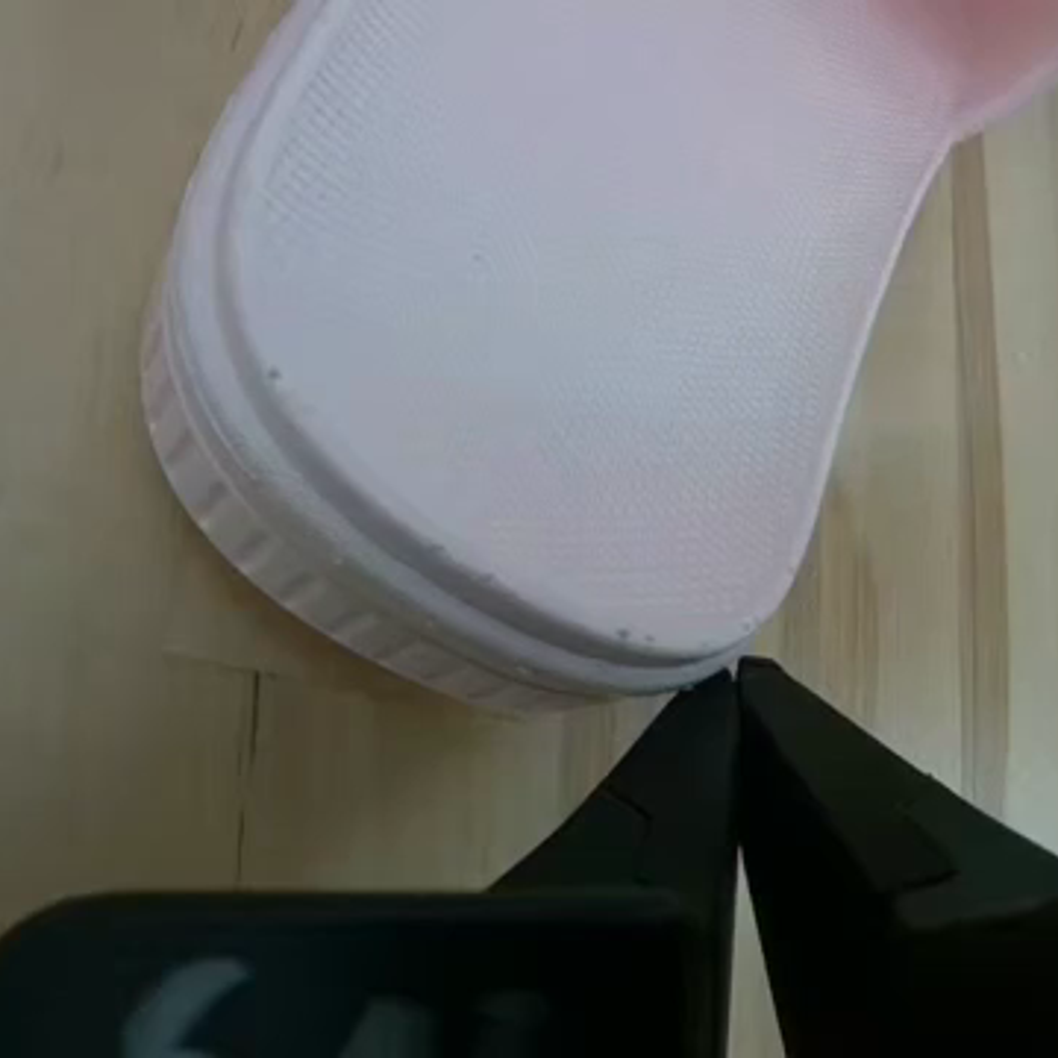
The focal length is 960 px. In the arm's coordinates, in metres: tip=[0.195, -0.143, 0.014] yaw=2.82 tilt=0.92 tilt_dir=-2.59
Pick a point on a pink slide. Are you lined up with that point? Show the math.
Pink slide: pixel (551, 204)
Going straight down, the gripper lands at: (592, 724)
Error right in the picture: about -0.028 m
Error up in the picture: about 0.053 m
Picture right, in the arm's axes = (cos(yaw), sin(yaw)) = (cos(2.82), sin(2.82)) = (-0.949, 0.316)
Picture up, in the arm's axes = (-sin(yaw), cos(yaw)) = (-0.316, -0.949)
Move = error right * picture right + error up * picture up = -0.028 * (-0.949, 0.316) + 0.053 * (-0.316, -0.949) = (0.010, -0.059) m
Target = tip + move = (0.195, -0.143) + (0.010, -0.059) = (0.205, -0.202) m
Length of the move = sqrt(0.010^2 + (-0.059)^2) = 0.060 m
Lined up (within 0.02 m)? 0.060 >= 0.02, so no
